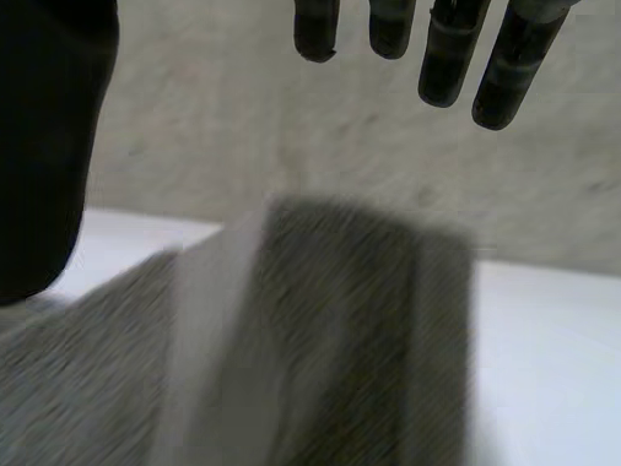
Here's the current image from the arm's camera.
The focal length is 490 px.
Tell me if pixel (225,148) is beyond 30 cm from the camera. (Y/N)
Y
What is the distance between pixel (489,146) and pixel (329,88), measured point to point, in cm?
21.5
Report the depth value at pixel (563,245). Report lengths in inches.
23.8
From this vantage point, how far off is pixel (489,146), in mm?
604
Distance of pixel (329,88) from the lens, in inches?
25.0
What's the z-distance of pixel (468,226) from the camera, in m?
0.626
